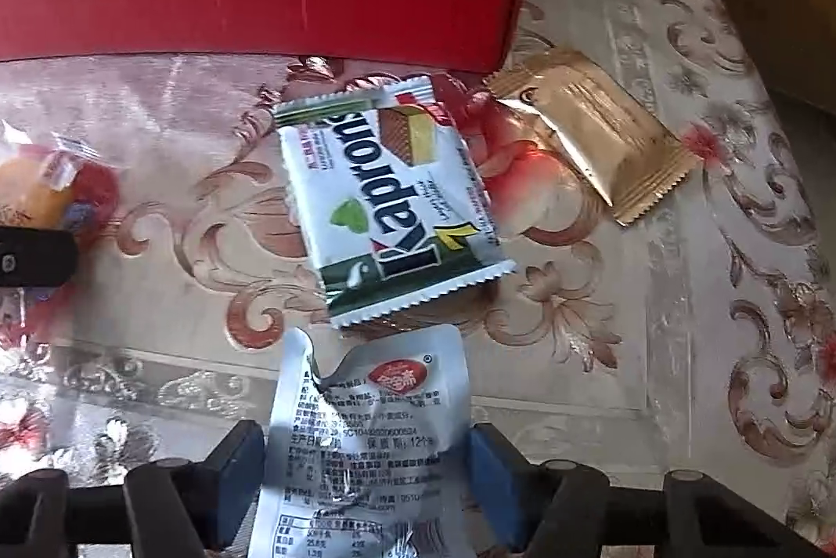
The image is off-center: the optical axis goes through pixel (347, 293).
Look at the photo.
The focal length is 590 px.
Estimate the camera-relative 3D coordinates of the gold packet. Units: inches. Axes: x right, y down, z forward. (3.3, -2.5, 7.9)
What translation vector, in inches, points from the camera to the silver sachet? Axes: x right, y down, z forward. (0.1, 1.5, 5.2)
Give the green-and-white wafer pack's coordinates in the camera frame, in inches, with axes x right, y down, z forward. (0.4, -1.3, 7.1)
